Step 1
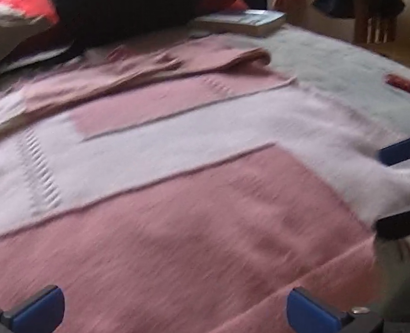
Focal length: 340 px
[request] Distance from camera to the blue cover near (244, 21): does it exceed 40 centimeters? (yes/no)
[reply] Yes
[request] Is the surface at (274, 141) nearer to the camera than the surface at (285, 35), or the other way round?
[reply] the surface at (274, 141)
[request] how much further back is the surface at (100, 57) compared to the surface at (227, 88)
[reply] by 21.1 centimeters
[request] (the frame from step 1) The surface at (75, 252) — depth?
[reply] Close to 19.2 centimeters.
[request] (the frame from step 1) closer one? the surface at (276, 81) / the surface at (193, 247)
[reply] Looks like the surface at (193, 247).
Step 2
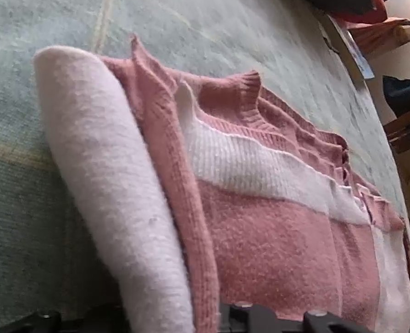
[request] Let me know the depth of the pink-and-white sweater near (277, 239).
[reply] The depth is 18.1 centimeters.
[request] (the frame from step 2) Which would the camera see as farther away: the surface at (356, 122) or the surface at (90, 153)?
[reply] The surface at (356, 122), it's more distant.
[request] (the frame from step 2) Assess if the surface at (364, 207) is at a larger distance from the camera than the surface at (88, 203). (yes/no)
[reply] Yes
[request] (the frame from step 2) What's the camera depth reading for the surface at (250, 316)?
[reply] Its depth is about 9.3 centimeters.
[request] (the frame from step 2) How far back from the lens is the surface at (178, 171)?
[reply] The depth is 10.3 centimeters.
